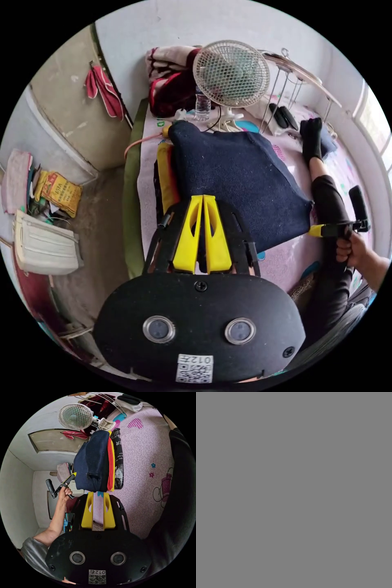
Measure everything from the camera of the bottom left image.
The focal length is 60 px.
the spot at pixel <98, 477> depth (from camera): 537 millimeters
